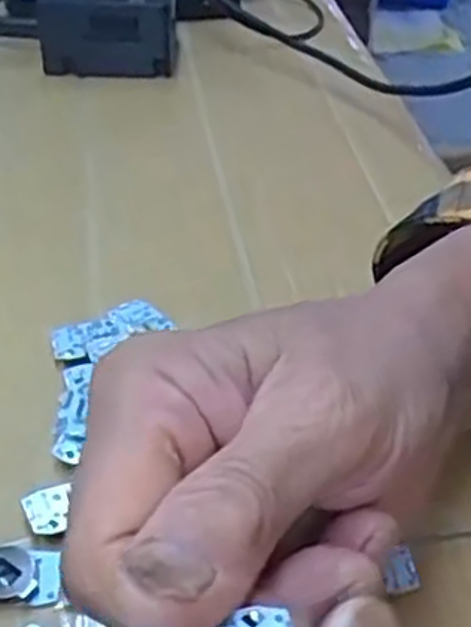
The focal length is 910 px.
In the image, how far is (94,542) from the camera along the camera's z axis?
0.177m

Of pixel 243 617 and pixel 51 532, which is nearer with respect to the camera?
pixel 243 617

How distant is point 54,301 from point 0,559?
0.145 metres

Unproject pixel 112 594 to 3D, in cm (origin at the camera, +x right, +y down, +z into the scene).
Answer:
(-2.3, 5.4, 17.1)

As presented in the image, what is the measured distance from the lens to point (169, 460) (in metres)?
0.189

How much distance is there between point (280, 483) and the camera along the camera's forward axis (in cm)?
18.0

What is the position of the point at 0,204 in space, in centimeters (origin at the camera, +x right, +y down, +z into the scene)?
(-11.2, -5.1, 43.7)

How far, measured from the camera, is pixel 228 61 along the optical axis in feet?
1.888

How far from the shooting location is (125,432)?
0.623ft

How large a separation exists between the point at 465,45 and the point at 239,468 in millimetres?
2672

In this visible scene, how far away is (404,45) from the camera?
2538 mm

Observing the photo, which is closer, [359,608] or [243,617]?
[359,608]

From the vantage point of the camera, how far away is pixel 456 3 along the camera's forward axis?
274.9 centimetres

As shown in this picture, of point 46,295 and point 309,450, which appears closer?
point 309,450

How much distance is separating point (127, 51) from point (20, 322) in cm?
22.9

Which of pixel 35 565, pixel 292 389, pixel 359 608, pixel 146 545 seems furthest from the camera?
pixel 35 565

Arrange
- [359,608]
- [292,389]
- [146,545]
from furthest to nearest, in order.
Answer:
[292,389]
[146,545]
[359,608]

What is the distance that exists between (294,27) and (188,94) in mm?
191

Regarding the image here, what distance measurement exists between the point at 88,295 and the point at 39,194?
85 mm

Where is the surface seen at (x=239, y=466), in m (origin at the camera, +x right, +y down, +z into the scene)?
(0.001, 0.030, 0.178)

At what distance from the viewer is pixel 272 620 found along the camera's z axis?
168 millimetres

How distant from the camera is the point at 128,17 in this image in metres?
0.529

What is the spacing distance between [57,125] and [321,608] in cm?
38.5
